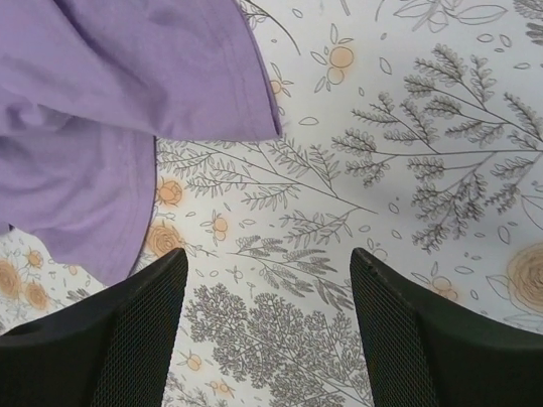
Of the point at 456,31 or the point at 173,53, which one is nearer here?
the point at 456,31

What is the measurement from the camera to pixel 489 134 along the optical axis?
195mm

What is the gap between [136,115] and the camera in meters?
0.272

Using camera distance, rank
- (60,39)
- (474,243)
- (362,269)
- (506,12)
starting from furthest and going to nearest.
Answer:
1. (60,39)
2. (474,243)
3. (506,12)
4. (362,269)

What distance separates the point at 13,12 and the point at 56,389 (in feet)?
1.108

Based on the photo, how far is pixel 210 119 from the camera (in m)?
0.254

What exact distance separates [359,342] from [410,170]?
11.2 centimetres

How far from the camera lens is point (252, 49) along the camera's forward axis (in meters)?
0.234

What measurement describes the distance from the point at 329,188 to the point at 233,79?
3.52 inches

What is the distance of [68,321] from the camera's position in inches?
3.14

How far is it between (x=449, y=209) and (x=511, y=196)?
0.029m

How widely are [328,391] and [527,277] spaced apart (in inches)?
5.61

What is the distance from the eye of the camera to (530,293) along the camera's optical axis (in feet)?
0.665

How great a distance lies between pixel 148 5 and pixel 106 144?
4.04 inches

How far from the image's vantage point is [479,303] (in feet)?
0.702

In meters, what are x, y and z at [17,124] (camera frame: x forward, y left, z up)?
(0.310, 0.200, 0.062)

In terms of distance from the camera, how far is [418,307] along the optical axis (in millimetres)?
89

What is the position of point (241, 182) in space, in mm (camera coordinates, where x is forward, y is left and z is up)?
(256, 20, 13)

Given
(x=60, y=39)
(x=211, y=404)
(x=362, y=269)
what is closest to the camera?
(x=362, y=269)

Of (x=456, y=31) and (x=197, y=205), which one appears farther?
(x=197, y=205)

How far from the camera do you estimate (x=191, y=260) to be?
0.286 metres

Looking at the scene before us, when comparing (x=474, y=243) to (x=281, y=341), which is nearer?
(x=474, y=243)

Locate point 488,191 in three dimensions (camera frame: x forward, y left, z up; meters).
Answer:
(0.201, -0.110, 0.006)
